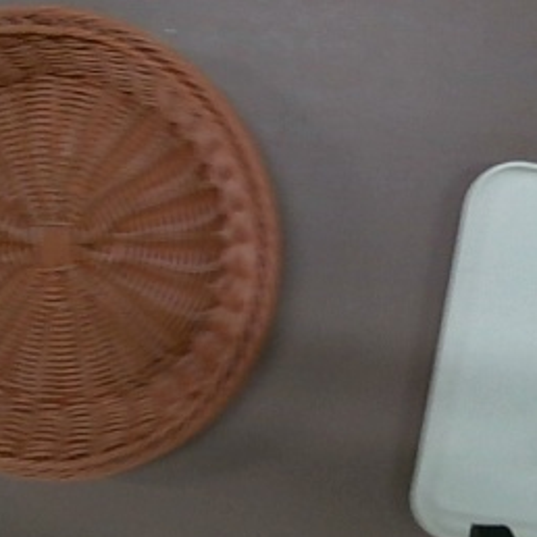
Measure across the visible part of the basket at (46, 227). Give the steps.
Actual size: about 28.9 cm
Edges: (45, 9), (45, 477)
Size in the image = 477 - 9 = 468 px
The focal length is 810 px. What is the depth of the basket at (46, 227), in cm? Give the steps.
Depth = focal length * actual size / size in the image = 810 * 28.9 / 468 = 50.0 cm
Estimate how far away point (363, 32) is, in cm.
52.3
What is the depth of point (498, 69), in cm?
52.4
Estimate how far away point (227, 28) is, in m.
0.524
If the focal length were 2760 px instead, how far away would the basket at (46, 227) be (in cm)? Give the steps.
Depth = focal length * actual size / size in the image = 2760 * 28.9 / 468 = 170.4 cm
